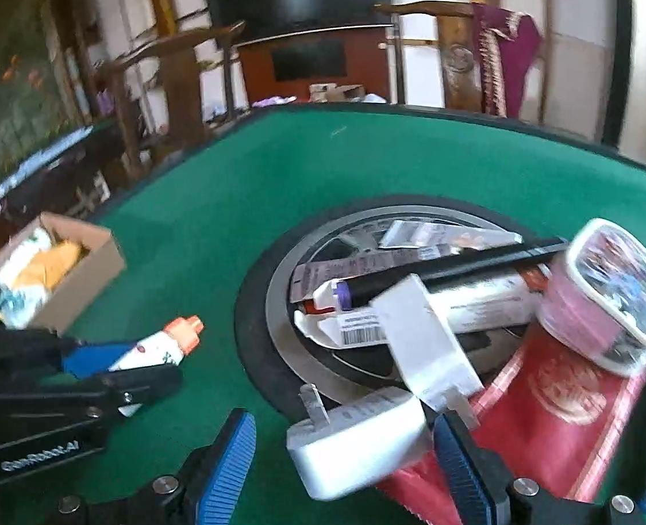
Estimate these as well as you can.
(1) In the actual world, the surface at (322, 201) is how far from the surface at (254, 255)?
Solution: 8.8 centimeters.
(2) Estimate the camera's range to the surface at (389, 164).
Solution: 37.2 centimeters.
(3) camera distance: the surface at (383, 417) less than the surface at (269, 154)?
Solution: Yes.
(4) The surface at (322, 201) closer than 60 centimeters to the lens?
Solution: Yes.
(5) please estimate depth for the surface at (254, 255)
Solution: 26.6 centimeters.
